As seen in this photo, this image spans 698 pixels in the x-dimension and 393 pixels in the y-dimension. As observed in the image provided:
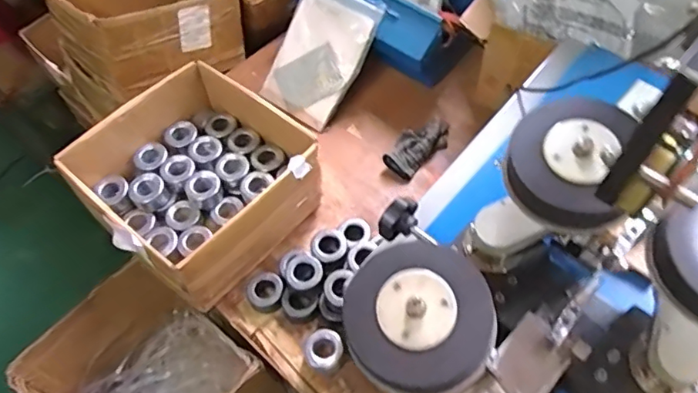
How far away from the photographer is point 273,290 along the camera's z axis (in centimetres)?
88.4

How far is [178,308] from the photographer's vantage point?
113.3 cm

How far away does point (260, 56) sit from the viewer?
1.225 meters

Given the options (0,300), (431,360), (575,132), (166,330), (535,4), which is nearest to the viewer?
(431,360)

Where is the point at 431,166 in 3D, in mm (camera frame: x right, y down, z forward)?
(164, -61, 1055)

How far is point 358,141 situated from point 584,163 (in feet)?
2.009

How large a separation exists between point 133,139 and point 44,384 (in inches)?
17.86

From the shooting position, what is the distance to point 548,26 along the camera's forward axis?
0.950 meters

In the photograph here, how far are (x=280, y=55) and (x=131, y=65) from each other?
0.998 feet

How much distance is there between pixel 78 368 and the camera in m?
0.951

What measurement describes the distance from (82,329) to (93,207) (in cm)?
26.6

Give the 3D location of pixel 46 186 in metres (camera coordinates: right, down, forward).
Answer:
(-1.043, -0.036, 1.824)

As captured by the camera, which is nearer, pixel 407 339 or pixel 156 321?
pixel 407 339

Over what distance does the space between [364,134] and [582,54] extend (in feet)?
1.406

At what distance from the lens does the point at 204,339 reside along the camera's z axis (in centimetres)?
109.4

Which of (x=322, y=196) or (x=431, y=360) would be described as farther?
(x=322, y=196)

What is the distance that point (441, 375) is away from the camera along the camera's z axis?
44.9 centimetres

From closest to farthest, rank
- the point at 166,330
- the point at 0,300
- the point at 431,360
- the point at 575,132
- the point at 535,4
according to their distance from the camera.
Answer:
the point at 431,360
the point at 575,132
the point at 535,4
the point at 166,330
the point at 0,300

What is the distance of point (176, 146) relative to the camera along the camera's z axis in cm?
100.0

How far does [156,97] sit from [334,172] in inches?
14.17

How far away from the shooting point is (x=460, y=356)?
0.452 m

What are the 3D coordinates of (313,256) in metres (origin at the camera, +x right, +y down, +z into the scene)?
(-0.058, 0.100, 0.874)

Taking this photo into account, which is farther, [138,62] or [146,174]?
[138,62]
